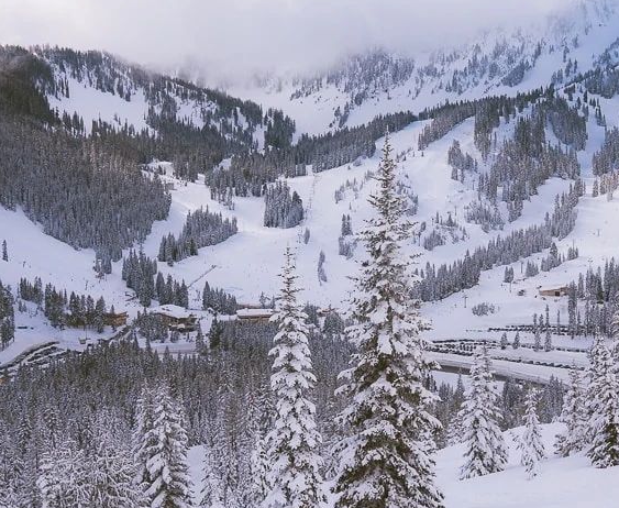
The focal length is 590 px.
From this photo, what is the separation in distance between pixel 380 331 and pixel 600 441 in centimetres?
1620

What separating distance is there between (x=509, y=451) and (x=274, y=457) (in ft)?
136

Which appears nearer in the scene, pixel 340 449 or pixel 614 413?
pixel 340 449

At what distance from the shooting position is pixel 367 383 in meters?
21.5

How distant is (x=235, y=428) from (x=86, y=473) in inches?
1456

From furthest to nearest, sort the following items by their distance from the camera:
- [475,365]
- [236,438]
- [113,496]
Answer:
[236,438]
[475,365]
[113,496]

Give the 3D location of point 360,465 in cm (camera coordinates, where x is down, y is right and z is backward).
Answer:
(719, 171, -2105)

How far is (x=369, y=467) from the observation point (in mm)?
21326

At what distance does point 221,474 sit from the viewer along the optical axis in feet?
216

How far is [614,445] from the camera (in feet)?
95.0

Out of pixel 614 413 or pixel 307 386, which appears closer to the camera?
pixel 307 386

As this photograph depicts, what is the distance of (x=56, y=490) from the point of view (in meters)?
41.4

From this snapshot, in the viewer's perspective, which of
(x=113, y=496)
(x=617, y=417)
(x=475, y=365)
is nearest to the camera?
(x=617, y=417)

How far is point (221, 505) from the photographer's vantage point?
5763 cm

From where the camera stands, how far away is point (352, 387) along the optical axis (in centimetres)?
2157

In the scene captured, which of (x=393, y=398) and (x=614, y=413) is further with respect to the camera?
(x=614, y=413)

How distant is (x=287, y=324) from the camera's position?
22.7 metres

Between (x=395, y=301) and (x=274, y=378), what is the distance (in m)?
5.64

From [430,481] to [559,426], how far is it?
174 ft

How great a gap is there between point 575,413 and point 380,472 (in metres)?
31.2

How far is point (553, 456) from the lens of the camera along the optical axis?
47.3 metres

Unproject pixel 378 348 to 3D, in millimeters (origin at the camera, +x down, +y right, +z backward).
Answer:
(3155, 2334, -20550)

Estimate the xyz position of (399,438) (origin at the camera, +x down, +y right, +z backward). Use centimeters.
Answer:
(620, 304, -2082)
